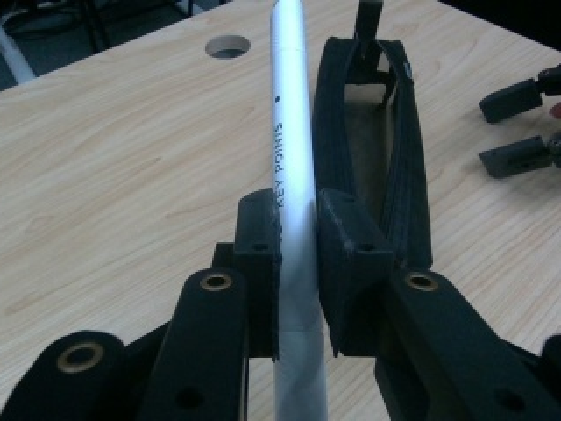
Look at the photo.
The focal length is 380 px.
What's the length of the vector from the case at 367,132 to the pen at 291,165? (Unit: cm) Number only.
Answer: 22.7
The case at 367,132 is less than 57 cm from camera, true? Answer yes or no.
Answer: Yes
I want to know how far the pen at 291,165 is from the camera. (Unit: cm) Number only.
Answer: 11.5
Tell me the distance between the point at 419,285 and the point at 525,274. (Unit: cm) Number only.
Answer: 21.3
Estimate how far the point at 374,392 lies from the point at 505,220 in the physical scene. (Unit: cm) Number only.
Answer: 15.5
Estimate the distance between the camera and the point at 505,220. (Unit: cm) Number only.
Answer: 27.1
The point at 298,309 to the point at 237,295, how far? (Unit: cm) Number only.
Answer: 3.1
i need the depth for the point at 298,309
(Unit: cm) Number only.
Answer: 9.6
